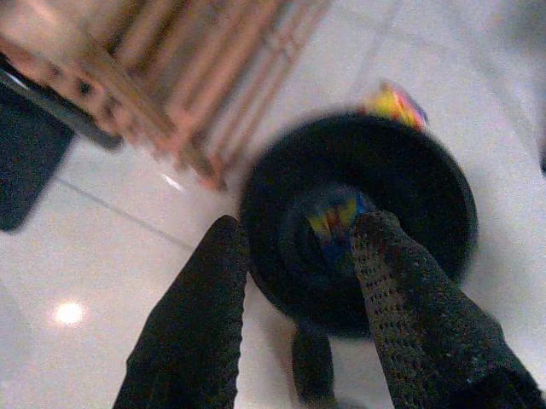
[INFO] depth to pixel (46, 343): 0.641 metres
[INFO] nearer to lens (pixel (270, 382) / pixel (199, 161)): pixel (199, 161)
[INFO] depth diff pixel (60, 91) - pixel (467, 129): -0.160 metres
